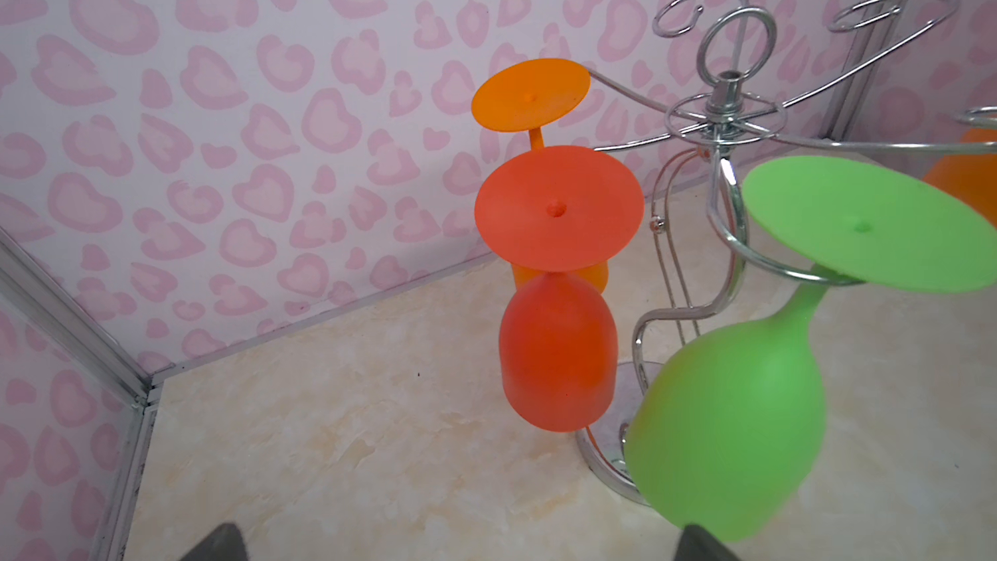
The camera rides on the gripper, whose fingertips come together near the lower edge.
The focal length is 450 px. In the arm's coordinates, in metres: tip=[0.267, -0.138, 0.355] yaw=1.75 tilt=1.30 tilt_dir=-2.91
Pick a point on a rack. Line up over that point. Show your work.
Rack: at (721, 128)
Spot straight below the gripper: below the image
Gap right in the image ≈ 0.140 m
Gap up in the image ≈ 0.189 m
Image right, in the arm's axes = (cos(yaw), sin(yaw)) = (cos(1.75), sin(1.75)) = (-0.178, 0.984)
Image up, in the arm's axes = (-sin(yaw), cos(yaw)) = (-0.984, -0.178)
Move = gap right · image right + gap up · image up = 0.140 · (-0.178, 0.984) + 0.189 · (-0.984, -0.178) = (-0.211, 0.104) m
Target = tip + move = (0.267, -0.138) + (-0.211, 0.104) = (0.056, -0.034) m
Distance to move = √((-0.211)² + 0.104²) = 0.235 m
Already lined up (within 0.02 m)? 0.235 ≥ 0.02, so no
